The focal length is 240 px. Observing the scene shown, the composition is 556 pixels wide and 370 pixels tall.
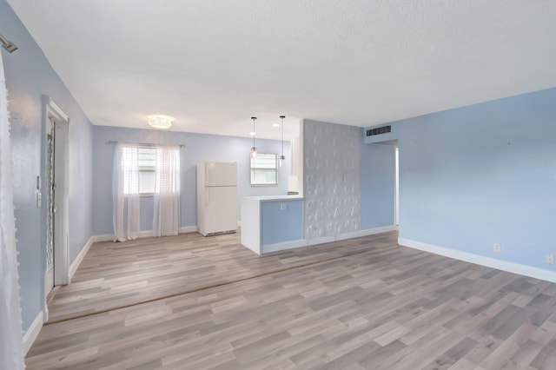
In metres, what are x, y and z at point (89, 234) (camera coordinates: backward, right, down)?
(-4.79, -3.70, 0.96)

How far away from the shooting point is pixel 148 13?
173 cm

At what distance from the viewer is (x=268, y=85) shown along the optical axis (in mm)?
3035

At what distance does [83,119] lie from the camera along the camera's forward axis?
4.23 metres

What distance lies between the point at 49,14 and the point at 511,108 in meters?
5.16

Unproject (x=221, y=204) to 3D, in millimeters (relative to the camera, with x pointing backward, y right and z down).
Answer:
(-5793, -1330, 464)

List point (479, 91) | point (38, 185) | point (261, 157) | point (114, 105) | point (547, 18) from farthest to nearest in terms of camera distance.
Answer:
1. point (261, 157)
2. point (114, 105)
3. point (479, 91)
4. point (38, 185)
5. point (547, 18)

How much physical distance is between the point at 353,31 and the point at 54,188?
3733 mm

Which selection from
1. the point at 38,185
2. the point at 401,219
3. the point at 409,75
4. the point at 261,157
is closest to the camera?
the point at 38,185

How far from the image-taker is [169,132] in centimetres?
588

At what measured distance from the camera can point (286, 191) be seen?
24.8 ft

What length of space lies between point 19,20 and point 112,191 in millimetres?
4117

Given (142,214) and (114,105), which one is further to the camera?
(142,214)

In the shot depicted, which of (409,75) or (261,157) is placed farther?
(261,157)

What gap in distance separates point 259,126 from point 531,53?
13.6 ft

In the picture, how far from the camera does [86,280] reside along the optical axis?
10.5 feet

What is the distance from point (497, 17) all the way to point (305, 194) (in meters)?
3.50

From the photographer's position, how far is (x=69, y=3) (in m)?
1.64

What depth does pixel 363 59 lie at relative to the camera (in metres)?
2.37

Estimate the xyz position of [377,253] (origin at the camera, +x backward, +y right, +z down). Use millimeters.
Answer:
(-4320, 1761, 1207)

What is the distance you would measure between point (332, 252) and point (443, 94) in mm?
2968

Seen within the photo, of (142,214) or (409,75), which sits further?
(142,214)

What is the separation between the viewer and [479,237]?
12.3 ft
